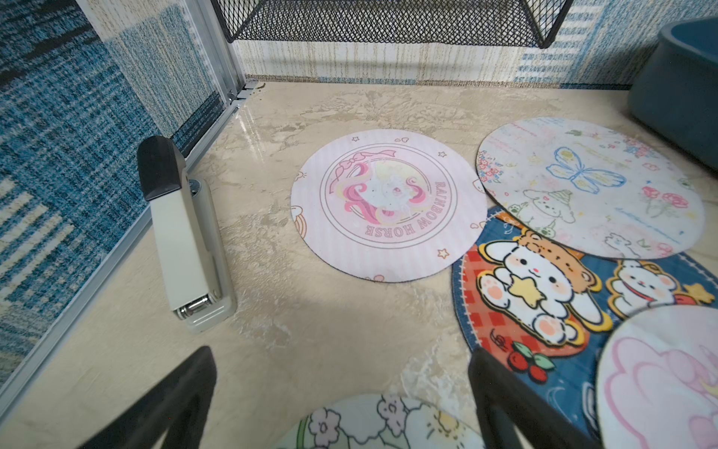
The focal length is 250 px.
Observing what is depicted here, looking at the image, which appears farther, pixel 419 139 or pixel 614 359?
pixel 419 139

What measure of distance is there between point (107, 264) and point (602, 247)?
0.434 metres

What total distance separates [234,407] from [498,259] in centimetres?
19.5

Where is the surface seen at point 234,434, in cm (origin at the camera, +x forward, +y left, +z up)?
(13.6, 6.3, -11.0)

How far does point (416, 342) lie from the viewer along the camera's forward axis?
0.158 meters

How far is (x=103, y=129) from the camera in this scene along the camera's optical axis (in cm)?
25.1

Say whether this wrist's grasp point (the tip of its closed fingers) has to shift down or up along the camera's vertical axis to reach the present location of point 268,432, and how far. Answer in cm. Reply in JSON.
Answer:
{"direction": "down", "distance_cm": 5.8}

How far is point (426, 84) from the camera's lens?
0.365 meters

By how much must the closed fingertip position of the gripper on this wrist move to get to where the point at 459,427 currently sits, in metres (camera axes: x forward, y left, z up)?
(0.038, -0.057, -0.053)

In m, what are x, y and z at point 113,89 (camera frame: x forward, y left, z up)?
(0.260, 0.246, 0.126)

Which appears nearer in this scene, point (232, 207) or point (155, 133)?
point (232, 207)

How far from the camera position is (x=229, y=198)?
241mm

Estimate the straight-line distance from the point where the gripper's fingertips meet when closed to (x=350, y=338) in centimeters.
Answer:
7.0

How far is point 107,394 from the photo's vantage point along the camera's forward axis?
15.0 centimetres

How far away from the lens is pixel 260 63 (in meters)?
0.397

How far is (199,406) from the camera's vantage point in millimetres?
86

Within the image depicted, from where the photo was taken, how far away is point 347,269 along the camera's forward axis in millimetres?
188

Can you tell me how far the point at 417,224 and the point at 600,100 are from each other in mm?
305

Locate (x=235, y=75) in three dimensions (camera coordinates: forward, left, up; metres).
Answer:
(0.394, 0.182, 0.211)

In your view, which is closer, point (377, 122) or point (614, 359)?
point (614, 359)

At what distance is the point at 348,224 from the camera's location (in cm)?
21.2

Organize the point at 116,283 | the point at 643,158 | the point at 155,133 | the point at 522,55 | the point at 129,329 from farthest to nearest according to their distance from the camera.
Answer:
the point at 522,55
the point at 155,133
the point at 643,158
the point at 116,283
the point at 129,329

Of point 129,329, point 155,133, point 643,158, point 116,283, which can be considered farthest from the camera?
point 155,133

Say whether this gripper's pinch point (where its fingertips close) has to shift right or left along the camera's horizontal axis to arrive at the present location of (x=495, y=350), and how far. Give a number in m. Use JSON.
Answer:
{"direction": "right", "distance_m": 0.088}

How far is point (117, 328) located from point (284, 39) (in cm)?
27.2

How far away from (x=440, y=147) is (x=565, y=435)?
0.792 ft

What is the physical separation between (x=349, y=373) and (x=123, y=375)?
141 millimetres
